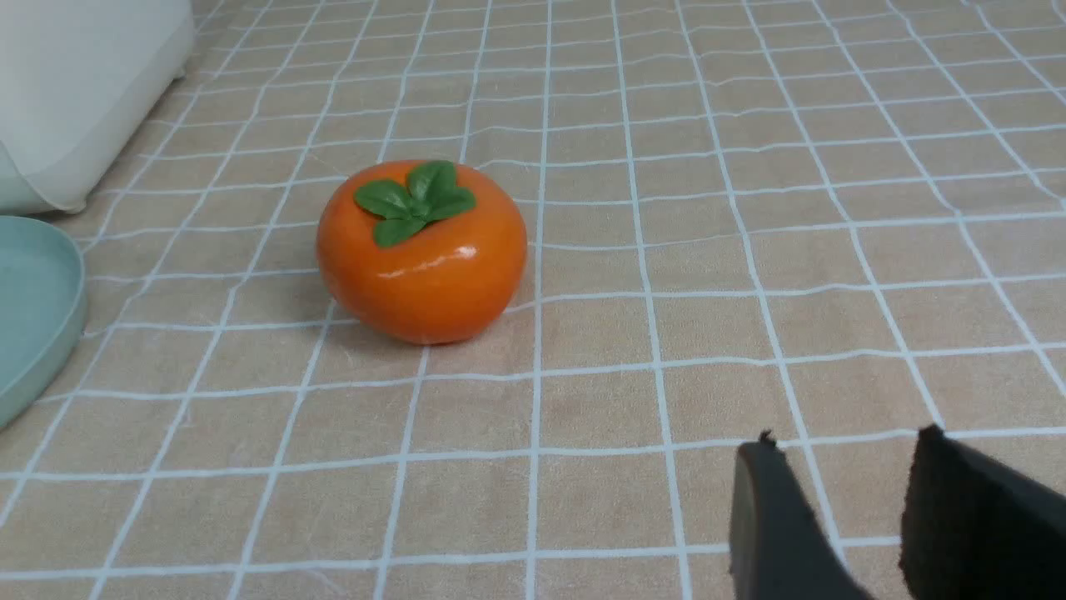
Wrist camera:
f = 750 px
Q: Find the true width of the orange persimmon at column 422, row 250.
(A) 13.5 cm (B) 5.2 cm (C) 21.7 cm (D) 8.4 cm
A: (D) 8.4 cm
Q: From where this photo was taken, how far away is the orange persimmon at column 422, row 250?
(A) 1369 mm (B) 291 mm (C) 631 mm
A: (B) 291 mm
